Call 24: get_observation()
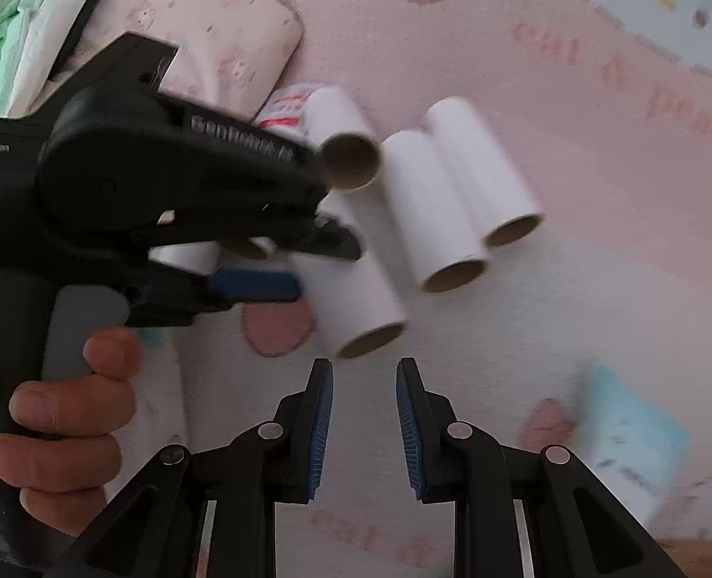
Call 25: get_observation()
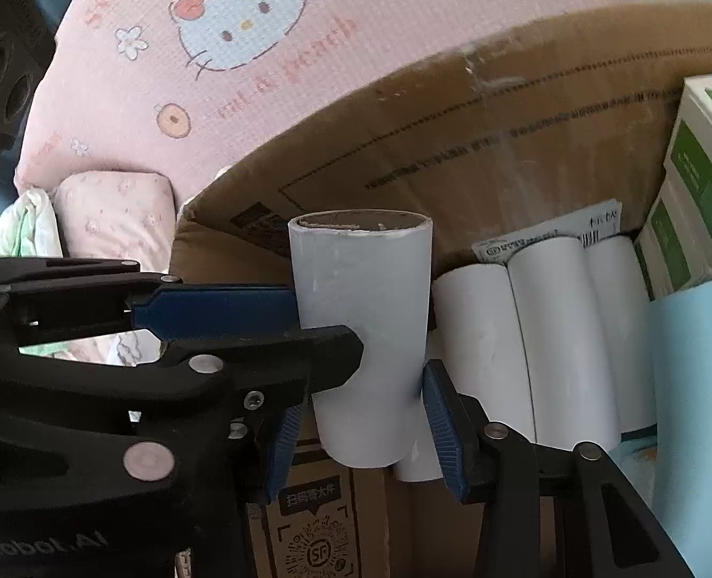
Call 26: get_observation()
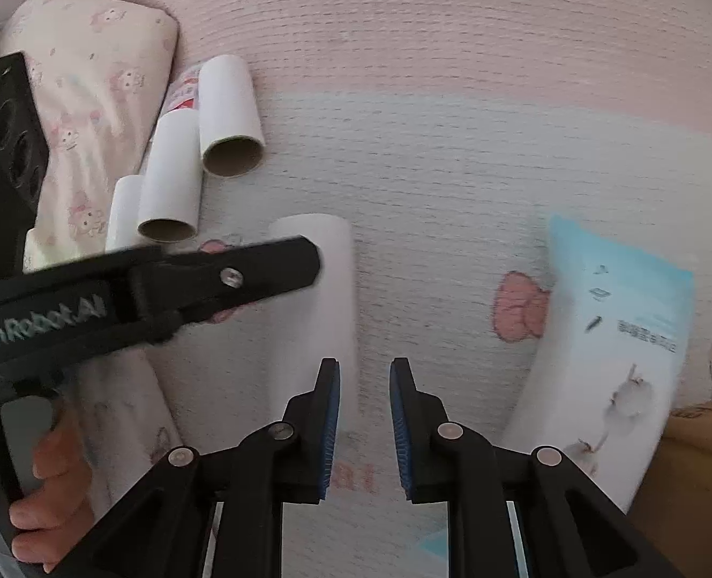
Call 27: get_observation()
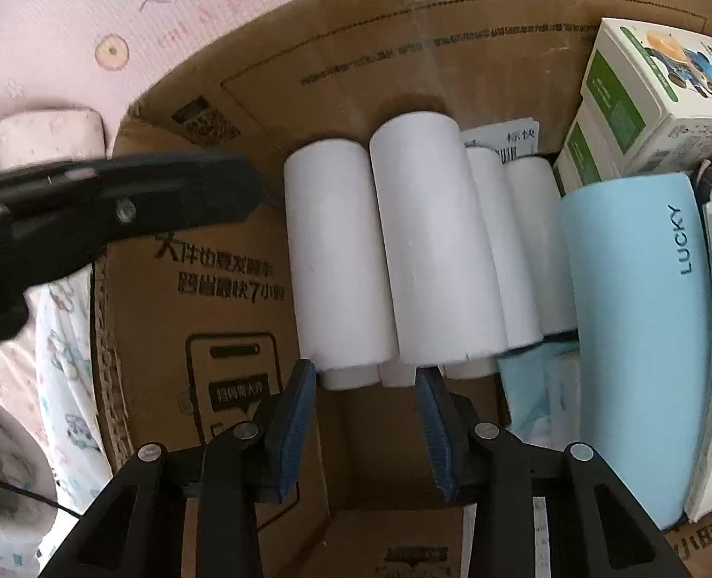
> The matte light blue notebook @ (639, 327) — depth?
Roughly 11.4 centimeters from the viewpoint.
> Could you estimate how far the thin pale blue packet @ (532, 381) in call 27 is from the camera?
Depth: 18.3 centimeters.
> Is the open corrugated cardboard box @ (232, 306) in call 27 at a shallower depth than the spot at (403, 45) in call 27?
Nope
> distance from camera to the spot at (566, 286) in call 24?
That's 18.3 centimeters.
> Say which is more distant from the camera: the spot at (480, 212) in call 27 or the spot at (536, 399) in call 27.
My answer is the spot at (536, 399) in call 27.
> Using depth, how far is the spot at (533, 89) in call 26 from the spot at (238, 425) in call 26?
It comes to 28.5 centimeters.
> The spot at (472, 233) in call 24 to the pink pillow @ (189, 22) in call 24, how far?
The distance is about 32.2 centimeters.
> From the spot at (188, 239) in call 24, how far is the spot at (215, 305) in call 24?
Around 6.8 centimeters, point to point.
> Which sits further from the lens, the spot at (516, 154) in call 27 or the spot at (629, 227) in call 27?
It's the spot at (516, 154) in call 27.
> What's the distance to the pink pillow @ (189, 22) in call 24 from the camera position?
Its depth is about 21.3 centimeters.
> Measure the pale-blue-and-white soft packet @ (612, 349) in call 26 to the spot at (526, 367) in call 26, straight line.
Roughly 5.0 centimeters in a straight line.
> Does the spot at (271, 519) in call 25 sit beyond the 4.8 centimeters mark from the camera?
Yep
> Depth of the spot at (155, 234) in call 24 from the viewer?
9.5 centimeters, roughly.
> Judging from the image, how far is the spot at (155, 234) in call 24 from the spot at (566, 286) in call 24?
The distance is about 22.0 centimeters.
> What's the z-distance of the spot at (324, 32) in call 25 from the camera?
The camera is 29.1 centimeters from the spot at (324, 32) in call 25.
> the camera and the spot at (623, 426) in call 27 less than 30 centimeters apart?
Yep
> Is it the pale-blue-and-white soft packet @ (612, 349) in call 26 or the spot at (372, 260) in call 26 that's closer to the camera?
Looks like the pale-blue-and-white soft packet @ (612, 349) in call 26.
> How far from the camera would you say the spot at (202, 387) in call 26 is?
It's 19.4 centimeters away.
